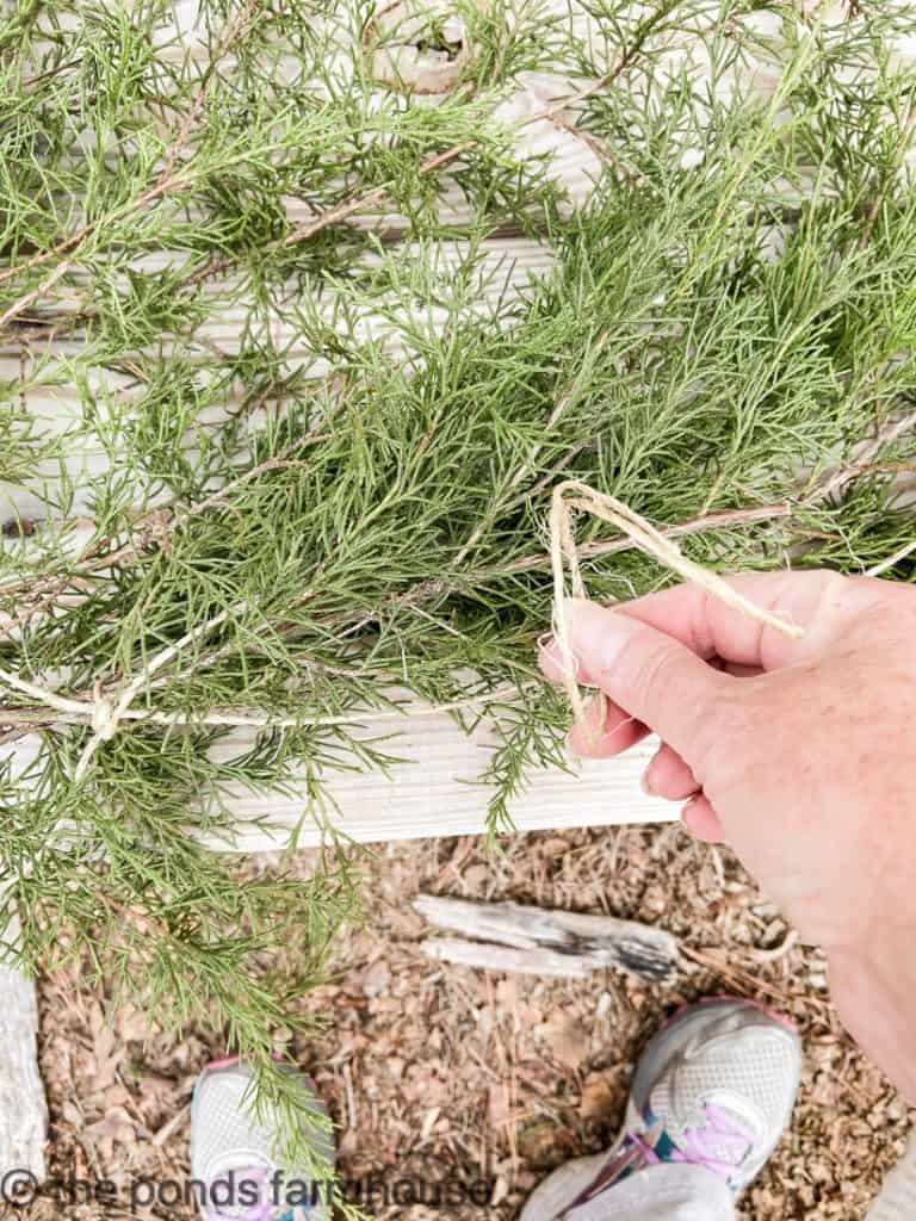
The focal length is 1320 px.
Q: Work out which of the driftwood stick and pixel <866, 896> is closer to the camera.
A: pixel <866, 896>
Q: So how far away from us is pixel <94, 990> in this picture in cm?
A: 89.7
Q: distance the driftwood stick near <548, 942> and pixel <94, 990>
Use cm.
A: 31.2
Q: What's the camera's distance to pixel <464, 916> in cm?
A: 92.1
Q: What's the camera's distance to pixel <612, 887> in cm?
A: 93.4
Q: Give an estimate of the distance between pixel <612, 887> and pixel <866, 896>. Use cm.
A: 43.0
